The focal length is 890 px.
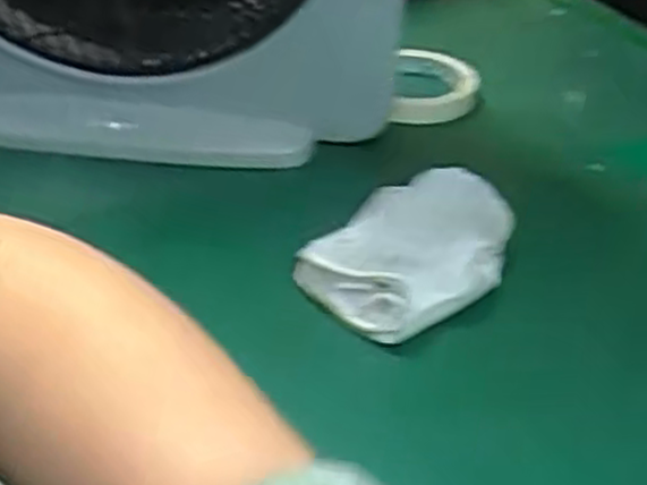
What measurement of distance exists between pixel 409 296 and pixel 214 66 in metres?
0.22

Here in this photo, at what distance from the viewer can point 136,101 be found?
0.60 m

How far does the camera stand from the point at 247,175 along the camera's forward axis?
58.5cm

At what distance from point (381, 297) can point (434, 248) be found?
0.05 metres

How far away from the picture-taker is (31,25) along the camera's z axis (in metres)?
0.58

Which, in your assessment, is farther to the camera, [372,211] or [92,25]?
[92,25]

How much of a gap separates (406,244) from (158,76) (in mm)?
215

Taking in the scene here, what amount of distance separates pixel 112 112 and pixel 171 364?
395 mm

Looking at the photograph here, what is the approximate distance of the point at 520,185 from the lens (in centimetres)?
57.5

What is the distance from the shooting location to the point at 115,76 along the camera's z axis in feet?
1.93

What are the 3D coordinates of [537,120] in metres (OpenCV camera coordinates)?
(0.161, -0.092, 0.662)

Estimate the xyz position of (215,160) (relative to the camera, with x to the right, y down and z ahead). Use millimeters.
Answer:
(-70, -54, 582)

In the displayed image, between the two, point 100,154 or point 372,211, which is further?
point 100,154

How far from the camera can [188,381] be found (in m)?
0.25

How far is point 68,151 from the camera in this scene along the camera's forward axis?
1.976ft

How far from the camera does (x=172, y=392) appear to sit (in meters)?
0.24

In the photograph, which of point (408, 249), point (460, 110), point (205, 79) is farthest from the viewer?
point (460, 110)

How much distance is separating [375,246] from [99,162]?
0.716 ft

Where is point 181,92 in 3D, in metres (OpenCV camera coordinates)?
(-0.095, -0.101, 0.599)

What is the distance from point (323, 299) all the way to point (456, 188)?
107 millimetres

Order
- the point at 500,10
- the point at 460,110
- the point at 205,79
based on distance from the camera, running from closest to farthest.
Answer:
the point at 205,79 < the point at 460,110 < the point at 500,10

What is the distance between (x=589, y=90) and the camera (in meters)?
0.70
